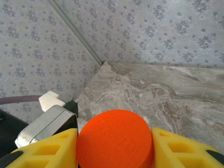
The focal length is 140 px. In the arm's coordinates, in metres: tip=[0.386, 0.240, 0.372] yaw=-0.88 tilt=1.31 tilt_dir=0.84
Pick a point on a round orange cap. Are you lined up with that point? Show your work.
Round orange cap: pixel (115, 140)
Spot straight below the gripper: (114, 135)
Error right in the image ≈ 0.004 m
Error up in the image ≈ -0.006 m
Image right, in the arm's axes = (cos(yaw), sin(yaw)) = (cos(-0.88), sin(-0.88)) = (0.637, -0.771)
Image up, in the arm's axes = (-sin(yaw), cos(yaw)) = (0.771, 0.637)
Move = error right × image right + error up × image up = 0.004 × (0.637, -0.771) + (-0.006) × (0.771, 0.637) = (-0.002, -0.007) m
Target = tip + move = (0.386, 0.240) + (-0.002, -0.007) = (0.384, 0.233) m
Distance to move = √((-0.002)² + (-0.007)²) = 0.007 m
Lined up (within 0.02 m)? 0.007 < 0.02, so yes
